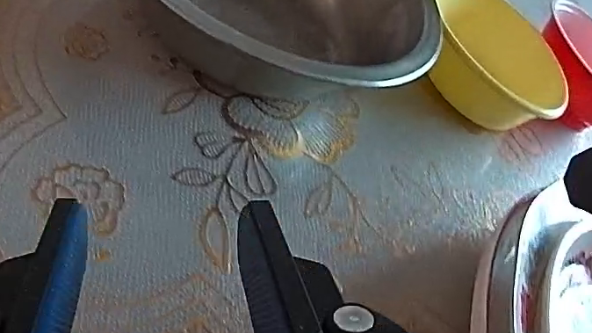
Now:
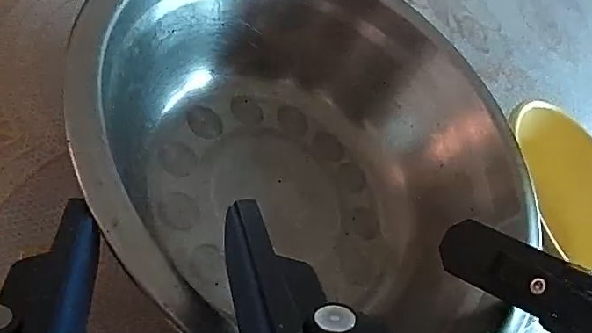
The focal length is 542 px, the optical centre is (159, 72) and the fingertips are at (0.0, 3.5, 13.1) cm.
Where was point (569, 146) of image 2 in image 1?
[496, 15]
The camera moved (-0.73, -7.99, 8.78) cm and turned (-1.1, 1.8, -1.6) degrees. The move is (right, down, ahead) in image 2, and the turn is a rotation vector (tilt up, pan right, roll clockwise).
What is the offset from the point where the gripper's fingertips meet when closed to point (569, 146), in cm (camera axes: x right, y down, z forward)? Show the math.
Same point in image 1: (496, 15)
Lens distortion: too large to triangulate
Estimated depth ≈ 23.4 cm
Right of the camera ≈ 22.7 cm
Down from the camera ≈ 4.1 cm
From the fingertips = (right, down, depth) − fingertips = (22.7, 4.1, 23.4) − (0.0, 3.5, 13.1) = (22.7, 0.6, 10.3) cm
Would the fingertips close on that exact spot? no
